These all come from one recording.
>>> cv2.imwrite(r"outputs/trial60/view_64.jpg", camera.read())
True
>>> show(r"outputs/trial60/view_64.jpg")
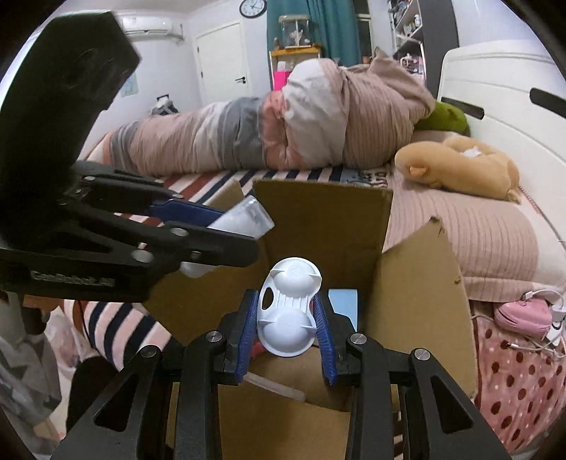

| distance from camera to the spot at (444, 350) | 3.2in |
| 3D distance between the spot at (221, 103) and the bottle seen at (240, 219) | 29.1in |
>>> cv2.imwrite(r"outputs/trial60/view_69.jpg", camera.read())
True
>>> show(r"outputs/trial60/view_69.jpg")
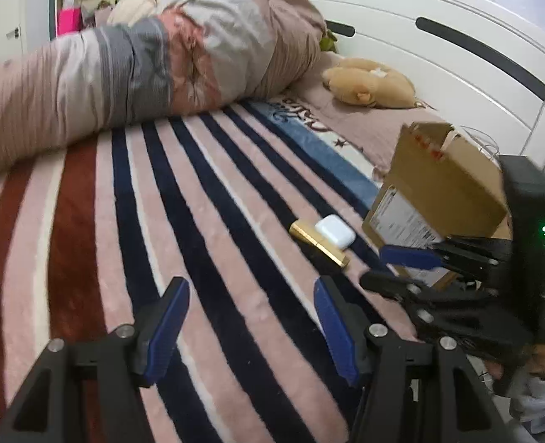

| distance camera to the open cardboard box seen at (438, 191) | 8.9in |
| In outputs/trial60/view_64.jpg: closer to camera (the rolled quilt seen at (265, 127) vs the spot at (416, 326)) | the spot at (416, 326) |
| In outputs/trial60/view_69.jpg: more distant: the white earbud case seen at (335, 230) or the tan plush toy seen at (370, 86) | the tan plush toy |
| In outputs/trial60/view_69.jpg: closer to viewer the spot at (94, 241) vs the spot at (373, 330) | the spot at (373, 330) |
